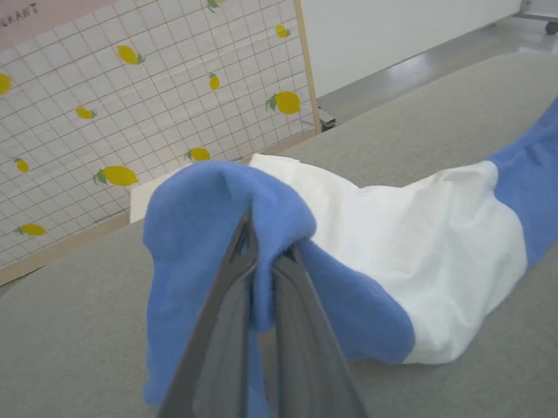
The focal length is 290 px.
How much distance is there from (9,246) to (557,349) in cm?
126.3

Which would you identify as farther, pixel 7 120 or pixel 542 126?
pixel 7 120

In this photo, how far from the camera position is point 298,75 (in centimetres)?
89.8

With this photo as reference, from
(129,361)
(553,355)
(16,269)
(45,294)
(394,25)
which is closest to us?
(553,355)

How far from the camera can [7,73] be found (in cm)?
58.1

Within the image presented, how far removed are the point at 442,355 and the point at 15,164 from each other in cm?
101.1

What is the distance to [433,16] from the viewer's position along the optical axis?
1.15m

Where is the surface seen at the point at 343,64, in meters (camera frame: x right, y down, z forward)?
(0.251, -0.569, 1.116)

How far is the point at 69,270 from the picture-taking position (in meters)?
0.40

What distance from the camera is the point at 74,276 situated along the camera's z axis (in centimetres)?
38.4

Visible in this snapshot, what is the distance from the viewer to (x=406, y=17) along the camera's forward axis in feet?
3.62

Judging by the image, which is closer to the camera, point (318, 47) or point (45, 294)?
point (45, 294)

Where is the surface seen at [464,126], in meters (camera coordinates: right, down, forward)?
(0.256, -0.115, 0.408)

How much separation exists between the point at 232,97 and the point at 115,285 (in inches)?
26.70

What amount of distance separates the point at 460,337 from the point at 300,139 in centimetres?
90.1

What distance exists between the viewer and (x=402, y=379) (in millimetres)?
226

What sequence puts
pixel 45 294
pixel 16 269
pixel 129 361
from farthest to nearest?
1. pixel 16 269
2. pixel 45 294
3. pixel 129 361

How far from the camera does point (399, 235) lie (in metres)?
0.28

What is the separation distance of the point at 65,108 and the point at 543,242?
3.111ft

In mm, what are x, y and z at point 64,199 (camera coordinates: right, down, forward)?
(-675, -30, 825)

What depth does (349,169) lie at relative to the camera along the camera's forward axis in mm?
398

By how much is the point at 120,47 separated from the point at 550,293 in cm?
88.2
